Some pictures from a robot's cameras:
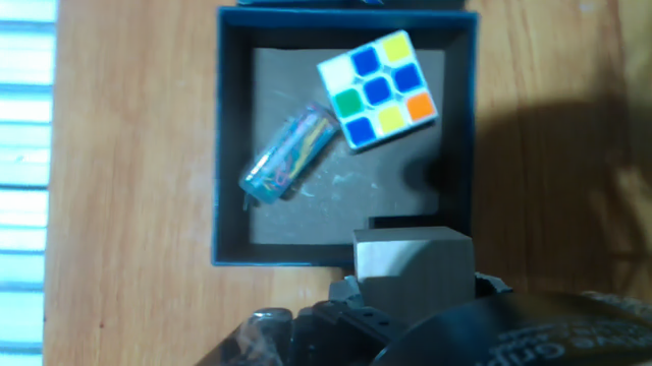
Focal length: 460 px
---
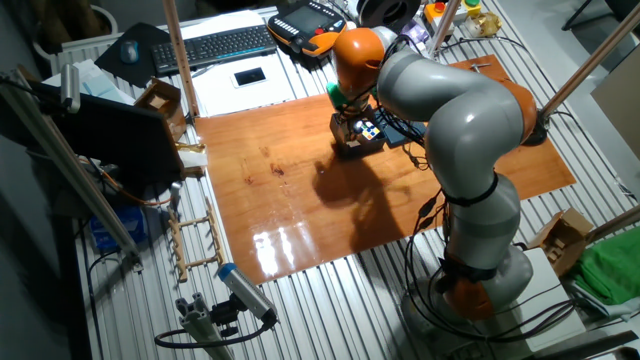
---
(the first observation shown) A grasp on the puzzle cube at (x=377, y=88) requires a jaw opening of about 56 mm.
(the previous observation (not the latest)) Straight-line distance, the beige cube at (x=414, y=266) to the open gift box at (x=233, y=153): 159 mm.
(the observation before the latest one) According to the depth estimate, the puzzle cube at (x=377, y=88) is 271 mm from the camera.
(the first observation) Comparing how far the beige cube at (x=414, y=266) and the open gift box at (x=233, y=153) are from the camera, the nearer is the beige cube.
